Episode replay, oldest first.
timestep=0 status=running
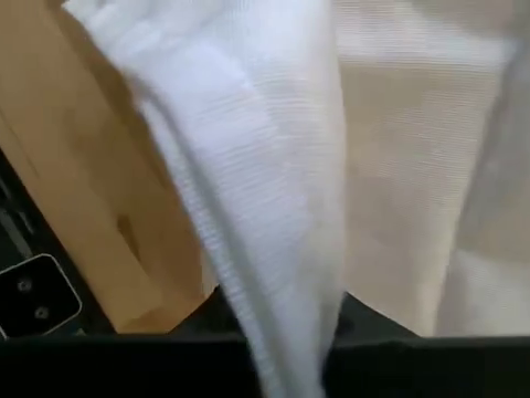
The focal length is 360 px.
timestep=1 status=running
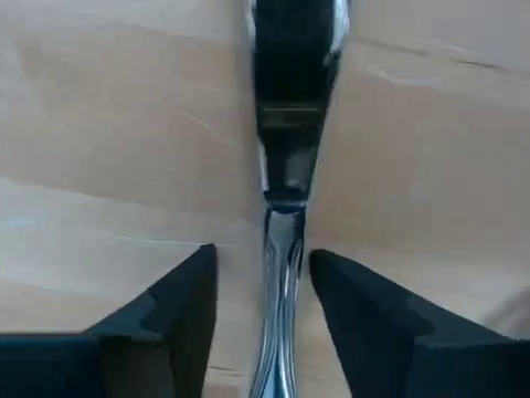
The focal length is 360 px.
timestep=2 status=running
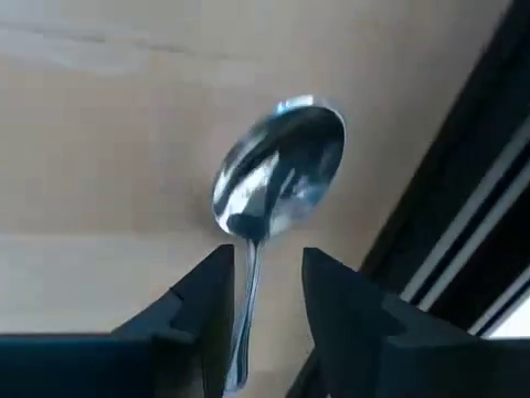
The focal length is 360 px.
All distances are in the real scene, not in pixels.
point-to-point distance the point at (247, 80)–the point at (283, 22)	1.5 cm
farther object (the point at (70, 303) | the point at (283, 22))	The point at (70, 303)
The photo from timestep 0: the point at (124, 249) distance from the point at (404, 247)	14.1 cm
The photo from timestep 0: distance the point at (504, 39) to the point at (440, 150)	3.4 cm
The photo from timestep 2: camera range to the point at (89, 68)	7.4 cm
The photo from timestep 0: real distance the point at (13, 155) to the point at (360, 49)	20.8 cm
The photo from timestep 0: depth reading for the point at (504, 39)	10.5 cm
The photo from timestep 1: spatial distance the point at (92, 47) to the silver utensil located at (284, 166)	4.9 cm
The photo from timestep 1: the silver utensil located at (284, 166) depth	8.5 cm
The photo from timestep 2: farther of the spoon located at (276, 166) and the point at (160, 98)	The spoon located at (276, 166)
